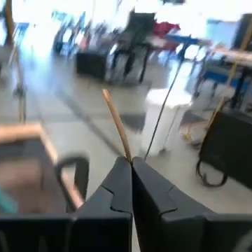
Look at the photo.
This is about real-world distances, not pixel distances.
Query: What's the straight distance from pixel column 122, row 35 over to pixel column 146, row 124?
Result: 2.72 meters
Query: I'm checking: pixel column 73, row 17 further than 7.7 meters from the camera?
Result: nope
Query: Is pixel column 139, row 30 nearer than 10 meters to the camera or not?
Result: yep
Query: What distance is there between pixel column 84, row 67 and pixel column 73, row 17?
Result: 1.07 meters
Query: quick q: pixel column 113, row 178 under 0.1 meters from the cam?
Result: yep
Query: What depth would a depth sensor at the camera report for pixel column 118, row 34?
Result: 4.42 meters
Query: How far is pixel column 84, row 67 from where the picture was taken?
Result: 4.51 meters
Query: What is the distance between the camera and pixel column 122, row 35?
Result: 4.35 meters
